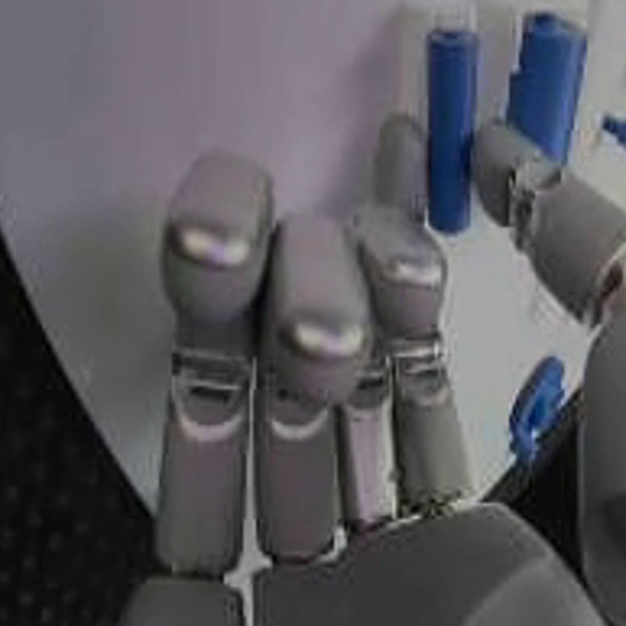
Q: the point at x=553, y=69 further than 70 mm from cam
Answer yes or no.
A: yes
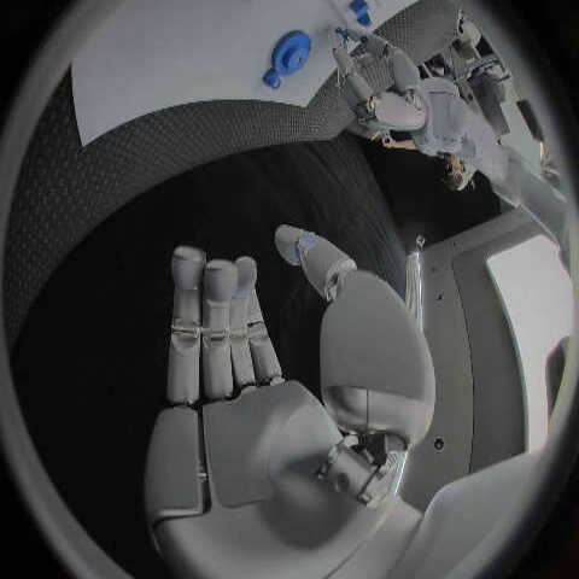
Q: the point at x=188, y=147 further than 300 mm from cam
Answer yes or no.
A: no
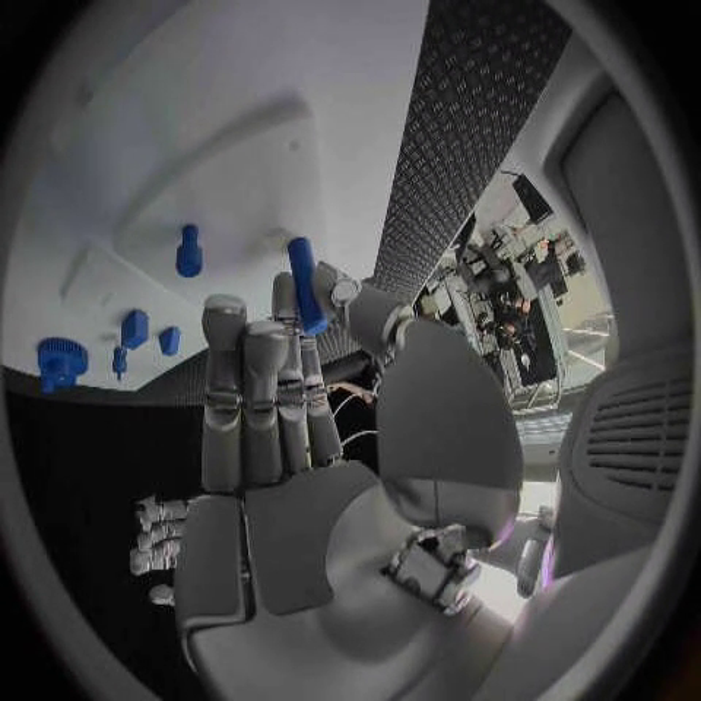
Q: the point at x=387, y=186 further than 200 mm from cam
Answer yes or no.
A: no
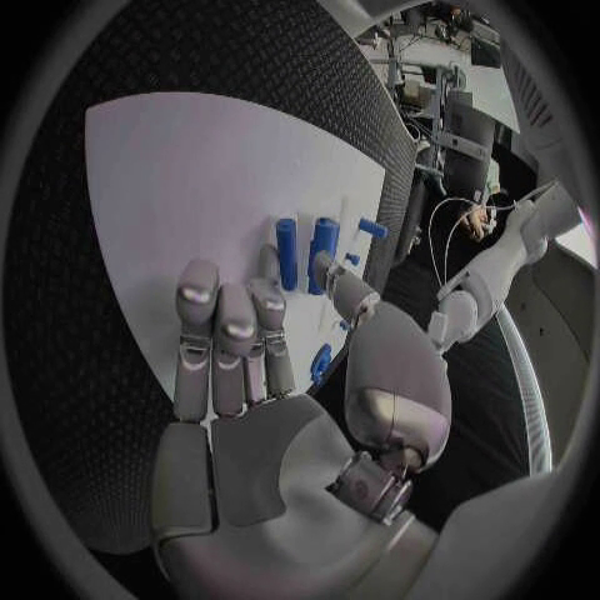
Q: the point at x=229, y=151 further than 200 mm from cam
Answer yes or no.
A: no
